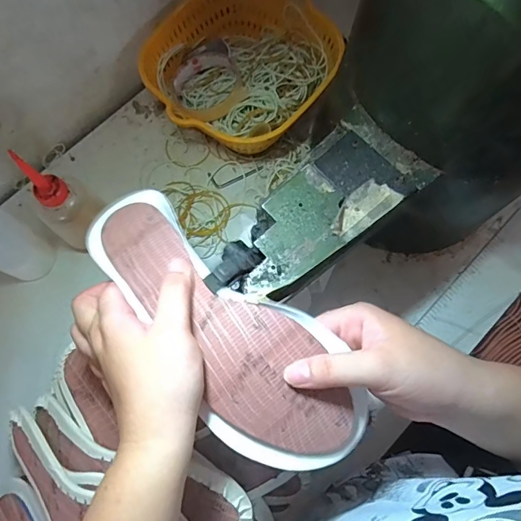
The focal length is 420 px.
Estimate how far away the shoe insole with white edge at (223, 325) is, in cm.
30.7
